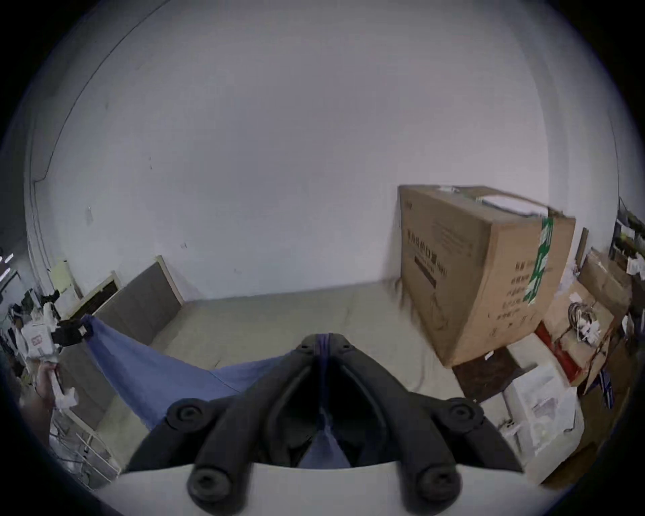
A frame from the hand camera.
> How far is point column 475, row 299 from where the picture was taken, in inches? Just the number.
14.4
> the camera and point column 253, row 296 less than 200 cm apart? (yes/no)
yes
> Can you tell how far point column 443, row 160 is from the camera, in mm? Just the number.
751
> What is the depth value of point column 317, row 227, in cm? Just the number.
93.2
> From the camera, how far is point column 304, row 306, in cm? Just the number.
94.8
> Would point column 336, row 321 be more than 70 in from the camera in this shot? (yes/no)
no
